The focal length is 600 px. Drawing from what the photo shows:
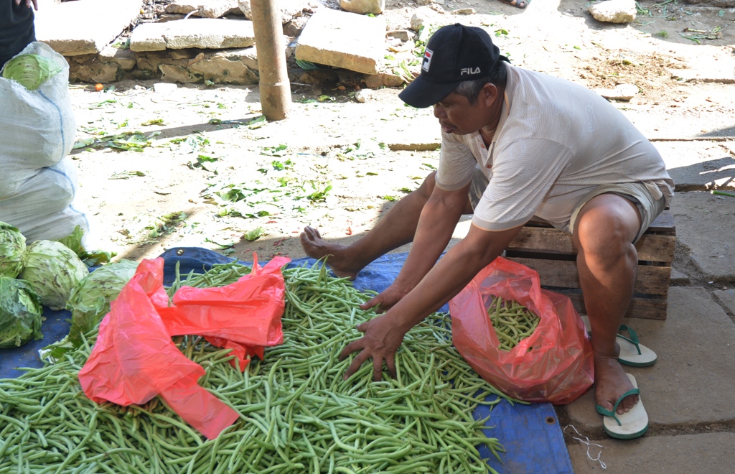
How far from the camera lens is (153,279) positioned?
2.13m

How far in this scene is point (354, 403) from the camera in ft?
6.41

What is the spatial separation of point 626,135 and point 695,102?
4032 mm

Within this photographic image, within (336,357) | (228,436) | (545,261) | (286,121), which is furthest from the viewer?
(286,121)

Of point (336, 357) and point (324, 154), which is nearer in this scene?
point (336, 357)

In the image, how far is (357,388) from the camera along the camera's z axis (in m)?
2.08

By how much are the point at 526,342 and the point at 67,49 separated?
19.5 feet

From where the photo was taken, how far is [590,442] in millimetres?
2084

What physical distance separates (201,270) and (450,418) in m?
1.47

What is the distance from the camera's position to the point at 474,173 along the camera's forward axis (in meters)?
2.53

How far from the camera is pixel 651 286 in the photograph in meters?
2.60

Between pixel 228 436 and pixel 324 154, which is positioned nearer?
pixel 228 436

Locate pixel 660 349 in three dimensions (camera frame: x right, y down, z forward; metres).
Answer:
(1.23, 0.47, 2.51)

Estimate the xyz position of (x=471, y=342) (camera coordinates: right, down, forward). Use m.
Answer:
(0.38, 0.39, 2.21)

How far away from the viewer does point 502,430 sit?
2.06 meters

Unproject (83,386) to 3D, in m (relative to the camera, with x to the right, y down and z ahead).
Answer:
(-0.91, 0.48, 1.92)

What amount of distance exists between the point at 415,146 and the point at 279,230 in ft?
5.24

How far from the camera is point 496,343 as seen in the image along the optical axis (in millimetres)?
2168

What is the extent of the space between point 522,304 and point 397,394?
70 cm

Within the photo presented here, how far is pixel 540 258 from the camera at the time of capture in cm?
274

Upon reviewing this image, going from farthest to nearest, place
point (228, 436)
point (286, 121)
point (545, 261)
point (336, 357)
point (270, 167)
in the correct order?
point (286, 121) → point (270, 167) → point (545, 261) → point (336, 357) → point (228, 436)

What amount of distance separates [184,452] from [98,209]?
8.45ft

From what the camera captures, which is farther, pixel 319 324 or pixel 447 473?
pixel 319 324
